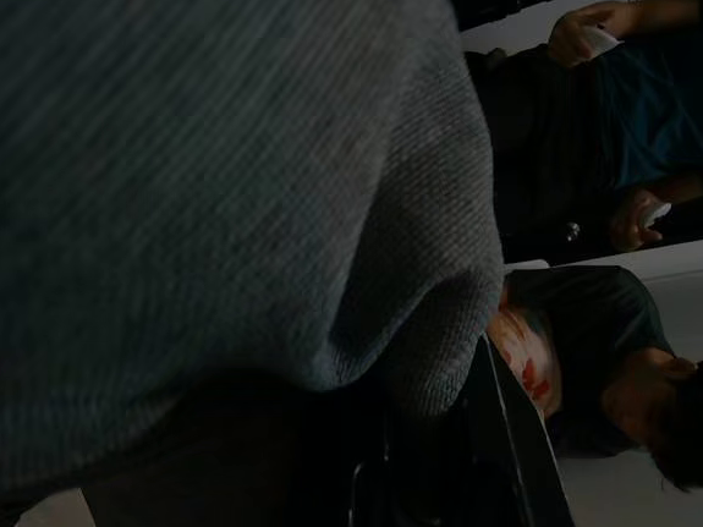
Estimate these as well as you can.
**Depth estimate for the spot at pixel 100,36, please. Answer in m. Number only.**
0.052

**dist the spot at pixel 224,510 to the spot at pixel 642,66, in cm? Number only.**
116.9

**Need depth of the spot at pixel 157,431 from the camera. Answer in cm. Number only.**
6.2

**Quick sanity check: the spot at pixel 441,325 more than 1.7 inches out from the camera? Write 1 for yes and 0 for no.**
1

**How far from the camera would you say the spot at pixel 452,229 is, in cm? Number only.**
6.0

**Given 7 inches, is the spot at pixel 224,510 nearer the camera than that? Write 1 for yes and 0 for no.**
1

